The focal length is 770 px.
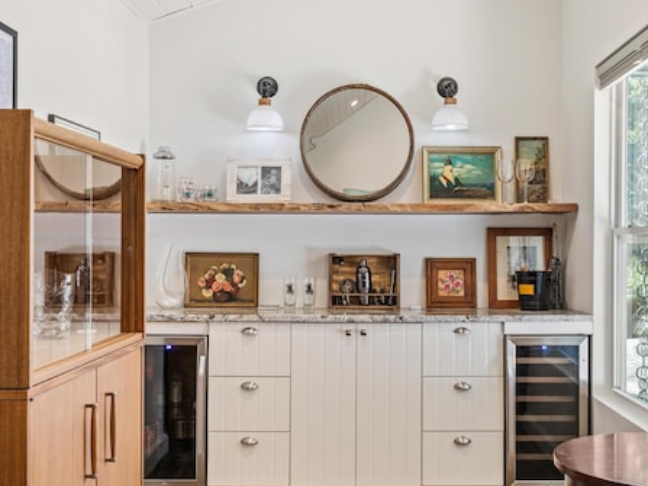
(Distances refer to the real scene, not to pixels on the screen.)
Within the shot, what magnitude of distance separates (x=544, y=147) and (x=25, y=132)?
2902 mm

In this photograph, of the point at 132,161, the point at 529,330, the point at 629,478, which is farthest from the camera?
the point at 529,330

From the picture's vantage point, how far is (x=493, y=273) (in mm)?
4022

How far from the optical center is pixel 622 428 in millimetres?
3079

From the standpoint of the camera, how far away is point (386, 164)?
402 centimetres

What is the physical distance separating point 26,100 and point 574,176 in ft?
8.16

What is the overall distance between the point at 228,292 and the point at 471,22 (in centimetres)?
193

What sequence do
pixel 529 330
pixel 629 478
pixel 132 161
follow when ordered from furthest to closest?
1. pixel 529 330
2. pixel 132 161
3. pixel 629 478

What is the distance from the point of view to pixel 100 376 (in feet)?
7.53

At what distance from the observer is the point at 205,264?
4124 millimetres

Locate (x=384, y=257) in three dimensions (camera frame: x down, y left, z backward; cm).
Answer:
(8, -32, -407)

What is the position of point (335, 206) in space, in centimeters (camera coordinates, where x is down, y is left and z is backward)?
(-18, -6, -384)

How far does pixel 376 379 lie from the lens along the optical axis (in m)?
3.61

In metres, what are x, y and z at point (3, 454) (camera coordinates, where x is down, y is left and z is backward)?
(0.47, 0.71, -1.79)

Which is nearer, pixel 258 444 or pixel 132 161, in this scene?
pixel 132 161

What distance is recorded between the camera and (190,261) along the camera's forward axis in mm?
4126

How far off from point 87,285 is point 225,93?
2062 millimetres

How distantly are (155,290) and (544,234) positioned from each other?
81.1 inches

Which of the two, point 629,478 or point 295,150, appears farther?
point 295,150

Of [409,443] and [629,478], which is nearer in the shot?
[629,478]

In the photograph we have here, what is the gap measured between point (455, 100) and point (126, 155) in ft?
6.56

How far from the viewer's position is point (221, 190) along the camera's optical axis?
415cm

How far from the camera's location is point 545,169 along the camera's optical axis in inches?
158
